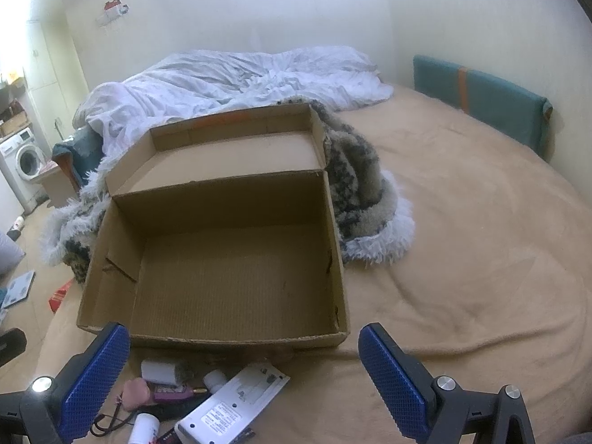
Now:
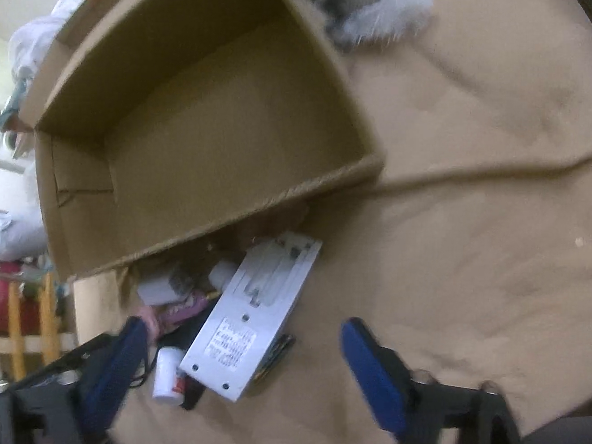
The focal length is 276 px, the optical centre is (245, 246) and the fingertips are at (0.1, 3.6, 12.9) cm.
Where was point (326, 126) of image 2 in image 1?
[315, 309]
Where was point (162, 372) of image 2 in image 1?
[139, 429]
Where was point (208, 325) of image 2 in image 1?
[207, 402]
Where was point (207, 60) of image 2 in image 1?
[252, 230]
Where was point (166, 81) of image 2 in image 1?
[216, 228]
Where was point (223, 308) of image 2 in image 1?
[221, 395]
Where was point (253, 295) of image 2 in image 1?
[241, 394]
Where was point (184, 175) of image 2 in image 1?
[205, 303]
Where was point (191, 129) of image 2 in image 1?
[223, 273]
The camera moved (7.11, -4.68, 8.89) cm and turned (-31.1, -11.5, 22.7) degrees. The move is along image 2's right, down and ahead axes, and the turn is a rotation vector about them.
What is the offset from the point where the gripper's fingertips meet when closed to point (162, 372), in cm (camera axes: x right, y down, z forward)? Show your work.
In image 1: (139, 429)
Lens distortion: too large to triangulate
Depth by eye ~ 20.6 cm
Right of the camera ~ -7.0 cm
Down from the camera ~ 10.5 cm
Offset = (right, down, depth) - fingertips = (-7.0, 10.5, 20.6) - (0.1, 3.6, 12.9) = (-7.1, 6.9, 7.7) cm
Between the fingers? no
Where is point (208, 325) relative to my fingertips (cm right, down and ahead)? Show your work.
In image 1: (207, 402)
Lens distortion: too large to triangulate
Depth by eye ~ 17.1 cm
Right of the camera ~ -2.4 cm
Down from the camera ~ 5.0 cm
Offset = (right, down, depth) - fingertips = (-2.4, 5.0, 17.1) - (0.1, 3.6, 12.9) = (-2.5, 1.4, 4.2) cm
Between the fingers? no
